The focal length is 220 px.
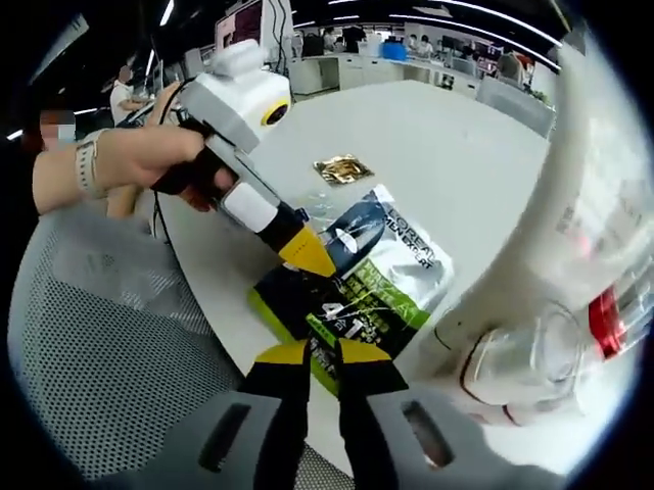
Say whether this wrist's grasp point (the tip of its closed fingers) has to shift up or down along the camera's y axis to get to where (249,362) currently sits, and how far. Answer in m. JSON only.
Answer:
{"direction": "down", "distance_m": 0.036}

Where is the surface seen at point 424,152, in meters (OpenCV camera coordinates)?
(0.162, -0.151, 0.300)

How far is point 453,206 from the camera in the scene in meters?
0.223

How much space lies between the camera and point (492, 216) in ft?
0.686

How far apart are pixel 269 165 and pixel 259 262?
17.5 centimetres

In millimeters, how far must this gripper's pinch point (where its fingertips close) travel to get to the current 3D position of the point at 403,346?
50

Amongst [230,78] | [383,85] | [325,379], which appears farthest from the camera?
[383,85]

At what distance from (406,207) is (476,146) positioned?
0.286 meters

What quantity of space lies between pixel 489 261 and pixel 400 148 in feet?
0.744

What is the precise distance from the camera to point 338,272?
174mm

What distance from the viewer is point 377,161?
28.7 cm

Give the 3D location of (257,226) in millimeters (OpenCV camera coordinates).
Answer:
(-40, -11, 122)

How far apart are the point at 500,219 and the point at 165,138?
34.4 cm

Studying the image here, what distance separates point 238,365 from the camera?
5.49 inches

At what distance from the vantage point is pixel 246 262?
19.9 centimetres

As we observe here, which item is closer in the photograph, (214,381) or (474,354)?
(474,354)

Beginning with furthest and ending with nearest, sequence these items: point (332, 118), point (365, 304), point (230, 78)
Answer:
point (332, 118)
point (365, 304)
point (230, 78)

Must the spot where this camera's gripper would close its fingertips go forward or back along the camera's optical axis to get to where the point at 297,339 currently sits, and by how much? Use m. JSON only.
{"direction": "forward", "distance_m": 0.022}

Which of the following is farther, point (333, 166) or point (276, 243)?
point (333, 166)

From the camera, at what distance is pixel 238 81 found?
0.100 meters

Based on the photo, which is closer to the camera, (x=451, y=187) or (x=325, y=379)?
(x=325, y=379)

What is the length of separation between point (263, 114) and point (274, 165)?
0.181 metres

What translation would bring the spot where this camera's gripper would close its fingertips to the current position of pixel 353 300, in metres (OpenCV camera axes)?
(0.010, -0.012, 0.034)

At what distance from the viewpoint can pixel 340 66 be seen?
211.7 centimetres

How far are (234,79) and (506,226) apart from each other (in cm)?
31.5

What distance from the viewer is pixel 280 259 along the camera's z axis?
198 millimetres

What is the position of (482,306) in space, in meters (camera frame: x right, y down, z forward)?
(0.067, 0.026, 0.071)
